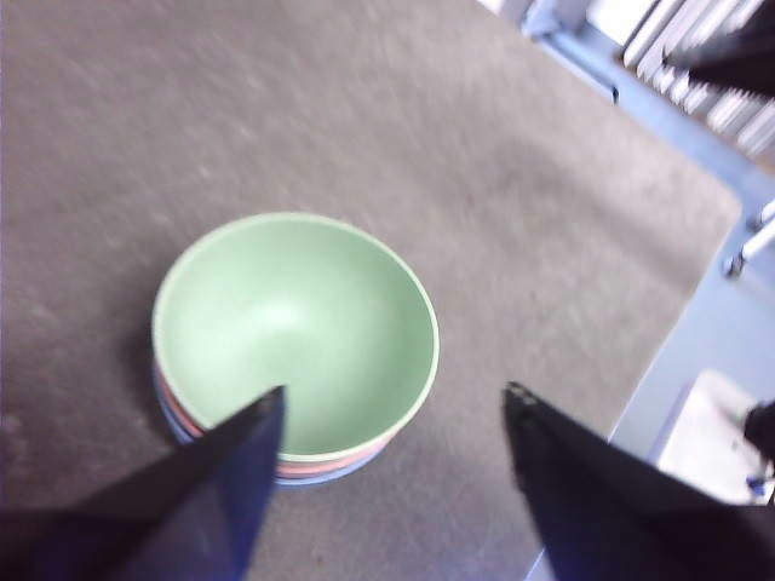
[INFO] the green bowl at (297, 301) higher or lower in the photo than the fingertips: higher
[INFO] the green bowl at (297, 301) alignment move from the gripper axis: left: 70mm; down: 71mm
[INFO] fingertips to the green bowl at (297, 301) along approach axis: 245mm
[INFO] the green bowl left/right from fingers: left: 70mm
